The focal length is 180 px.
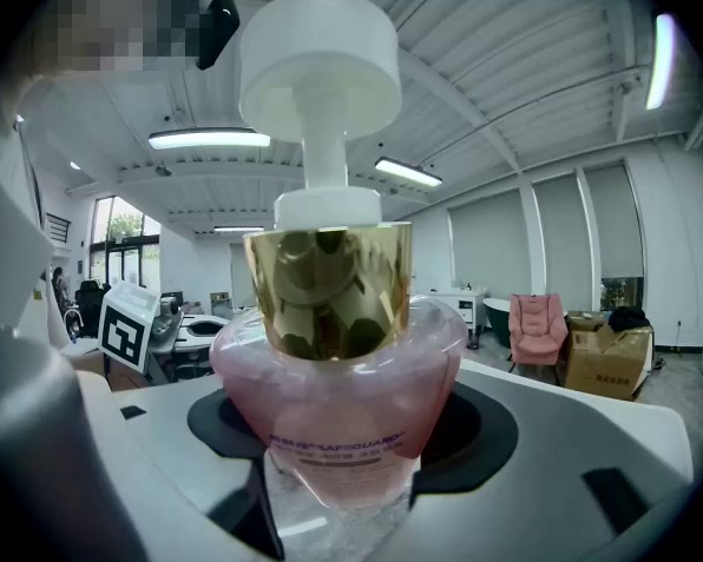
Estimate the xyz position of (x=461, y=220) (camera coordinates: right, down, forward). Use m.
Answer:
(2.248, -1.213, 3.157)

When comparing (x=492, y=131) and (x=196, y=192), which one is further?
(x=196, y=192)

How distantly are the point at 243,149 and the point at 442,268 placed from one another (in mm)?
4016

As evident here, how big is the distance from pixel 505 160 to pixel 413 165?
1545 mm

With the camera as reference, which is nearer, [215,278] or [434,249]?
[434,249]

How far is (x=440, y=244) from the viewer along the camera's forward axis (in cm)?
358.7

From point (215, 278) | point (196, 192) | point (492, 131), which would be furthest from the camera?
point (215, 278)

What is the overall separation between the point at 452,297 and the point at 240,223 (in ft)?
15.592

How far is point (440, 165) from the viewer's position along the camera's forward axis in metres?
2.284

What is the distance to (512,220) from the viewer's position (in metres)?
2.304

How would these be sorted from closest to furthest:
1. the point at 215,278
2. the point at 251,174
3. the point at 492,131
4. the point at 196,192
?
the point at 492,131
the point at 251,174
the point at 196,192
the point at 215,278

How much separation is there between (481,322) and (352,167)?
3.401 m

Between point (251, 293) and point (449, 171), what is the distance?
19.090 ft

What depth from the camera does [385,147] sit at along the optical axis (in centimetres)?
191.5

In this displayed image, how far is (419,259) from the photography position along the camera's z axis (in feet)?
13.483

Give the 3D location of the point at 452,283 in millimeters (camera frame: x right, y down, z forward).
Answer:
(2098, 63, 3408)

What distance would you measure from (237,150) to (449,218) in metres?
3.896

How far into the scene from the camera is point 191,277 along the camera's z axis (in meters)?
4.111

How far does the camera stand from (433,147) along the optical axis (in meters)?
1.886

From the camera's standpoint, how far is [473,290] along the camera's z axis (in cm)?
295.6

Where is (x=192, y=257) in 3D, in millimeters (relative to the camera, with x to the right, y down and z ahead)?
(-4570, -632, 4124)

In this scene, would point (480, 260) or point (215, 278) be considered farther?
point (215, 278)

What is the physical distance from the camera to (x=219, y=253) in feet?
14.884
